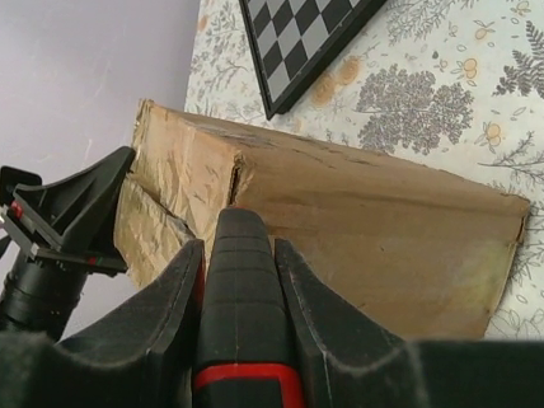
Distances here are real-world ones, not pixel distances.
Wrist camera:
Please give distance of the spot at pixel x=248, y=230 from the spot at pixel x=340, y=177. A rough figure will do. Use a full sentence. The vector from the spot at pixel x=248, y=230 to the spot at pixel x=340, y=177 has a length of 11 cm.
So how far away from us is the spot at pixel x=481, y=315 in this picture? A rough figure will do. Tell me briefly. The spot at pixel x=481, y=315 sits 34 cm from the camera.
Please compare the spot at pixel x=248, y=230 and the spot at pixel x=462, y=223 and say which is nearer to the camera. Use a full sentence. The spot at pixel x=248, y=230 and the spot at pixel x=462, y=223 differ in depth, and the closer of them is the spot at pixel x=248, y=230.
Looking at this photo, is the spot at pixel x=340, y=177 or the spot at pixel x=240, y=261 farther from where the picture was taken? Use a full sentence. Of the spot at pixel x=340, y=177 and the spot at pixel x=240, y=261, the one farther from the camera is the spot at pixel x=340, y=177.
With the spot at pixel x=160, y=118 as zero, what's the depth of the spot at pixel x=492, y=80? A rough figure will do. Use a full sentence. Subtracting the depth of the spot at pixel x=160, y=118 from that of the spot at pixel x=492, y=80 gives 6 cm.
